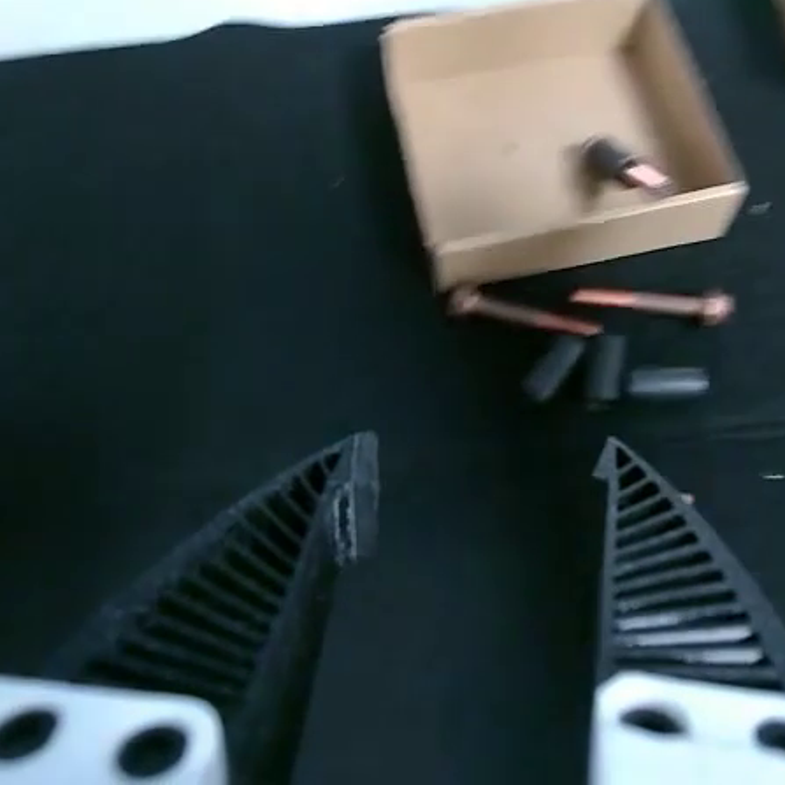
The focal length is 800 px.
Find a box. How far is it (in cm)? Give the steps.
Position in the image: (559, 116)
Edges: (404, 160), (711, 100)
Span in the image = √((711 - 404)² + (160 - 100)²) = 313 px
True span ≈ 16.1 cm
Distance from the camera = focal length × true span / span in the image = 800 × 16.1 / 313 = 41.2 cm
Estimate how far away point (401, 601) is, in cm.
34.5
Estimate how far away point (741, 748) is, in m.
0.072
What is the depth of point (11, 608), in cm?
34.8
